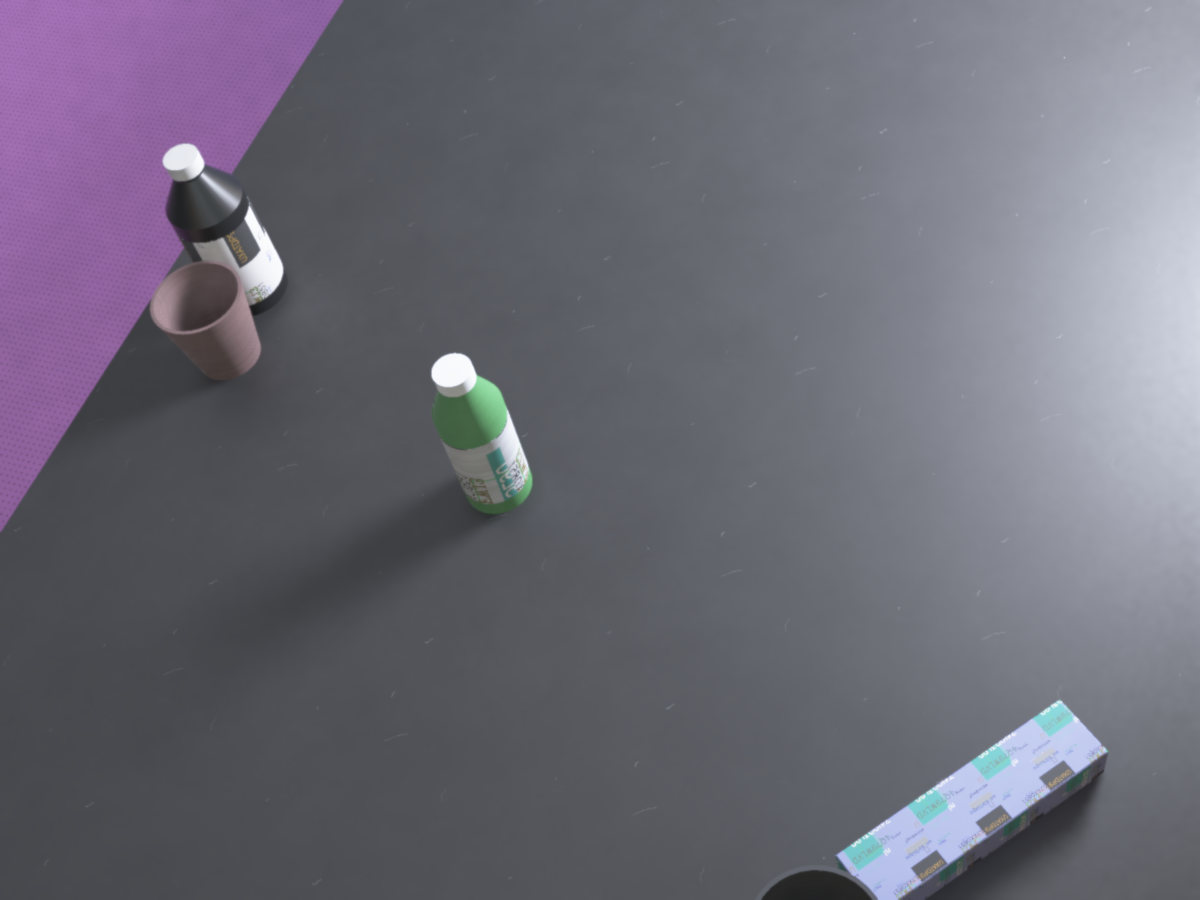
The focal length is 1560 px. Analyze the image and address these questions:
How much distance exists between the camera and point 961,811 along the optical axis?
3.317ft

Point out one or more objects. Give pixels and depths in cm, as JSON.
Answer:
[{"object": "box", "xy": [977, 808], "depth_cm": 101.0}, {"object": "bottle", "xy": [222, 226], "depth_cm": 132.5}]

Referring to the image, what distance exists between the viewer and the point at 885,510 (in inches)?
46.76

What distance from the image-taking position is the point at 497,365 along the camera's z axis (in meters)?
1.333

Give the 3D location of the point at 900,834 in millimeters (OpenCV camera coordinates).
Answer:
(194, 248, 1009)

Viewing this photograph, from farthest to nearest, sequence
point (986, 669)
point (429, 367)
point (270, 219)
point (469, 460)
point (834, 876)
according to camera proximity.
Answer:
1. point (270, 219)
2. point (429, 367)
3. point (469, 460)
4. point (986, 669)
5. point (834, 876)

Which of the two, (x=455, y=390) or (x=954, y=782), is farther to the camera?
(x=455, y=390)

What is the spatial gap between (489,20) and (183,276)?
0.448 m

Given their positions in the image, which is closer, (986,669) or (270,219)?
(986,669)

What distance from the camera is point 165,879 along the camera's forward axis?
1.117 meters

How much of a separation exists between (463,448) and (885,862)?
42.6 centimetres

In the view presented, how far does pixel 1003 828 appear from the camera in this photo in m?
1.005

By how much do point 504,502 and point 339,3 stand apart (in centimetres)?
168.2

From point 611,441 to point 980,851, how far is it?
1.441 feet

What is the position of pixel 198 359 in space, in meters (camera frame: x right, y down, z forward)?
(-0.346, -0.078, 1.346)

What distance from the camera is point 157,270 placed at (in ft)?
7.796

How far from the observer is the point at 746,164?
141.6 cm

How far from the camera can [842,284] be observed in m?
1.319
